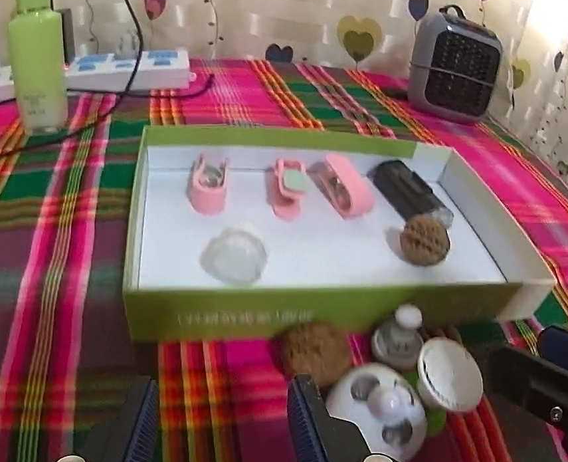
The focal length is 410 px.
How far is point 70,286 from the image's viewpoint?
0.615 feet

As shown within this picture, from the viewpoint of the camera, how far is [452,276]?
0.804ft

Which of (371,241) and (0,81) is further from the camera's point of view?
(0,81)

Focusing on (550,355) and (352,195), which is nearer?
(550,355)

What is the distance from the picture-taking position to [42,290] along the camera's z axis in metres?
0.182

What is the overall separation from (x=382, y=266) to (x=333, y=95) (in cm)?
29.0

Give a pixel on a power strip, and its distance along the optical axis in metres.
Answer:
(123,68), 0.388 metres

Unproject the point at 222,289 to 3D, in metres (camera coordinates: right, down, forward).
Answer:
(-0.024, 0.023, 0.157)

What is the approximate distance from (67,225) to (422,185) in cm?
23.5

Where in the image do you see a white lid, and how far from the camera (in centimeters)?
(452, 375), 14.8 centimeters

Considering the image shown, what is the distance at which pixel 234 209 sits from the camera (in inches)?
10.06

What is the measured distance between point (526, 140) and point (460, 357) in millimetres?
769

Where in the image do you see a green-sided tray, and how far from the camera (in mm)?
(316, 311), 175 mm

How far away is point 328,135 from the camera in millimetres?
285

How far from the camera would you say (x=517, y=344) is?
21.0 centimetres

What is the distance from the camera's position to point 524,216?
13.08 inches

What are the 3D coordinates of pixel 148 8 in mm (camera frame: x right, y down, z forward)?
(-170, -309, 479)

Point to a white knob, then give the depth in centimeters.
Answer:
[408, 317], 17.1 centimeters

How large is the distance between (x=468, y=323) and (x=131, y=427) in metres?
0.194

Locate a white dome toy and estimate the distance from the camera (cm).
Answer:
(381, 416), 14.4 cm

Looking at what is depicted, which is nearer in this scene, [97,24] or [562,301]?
[562,301]

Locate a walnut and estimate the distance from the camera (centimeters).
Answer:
(424, 240), 23.1 centimeters

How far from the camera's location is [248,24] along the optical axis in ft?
1.720
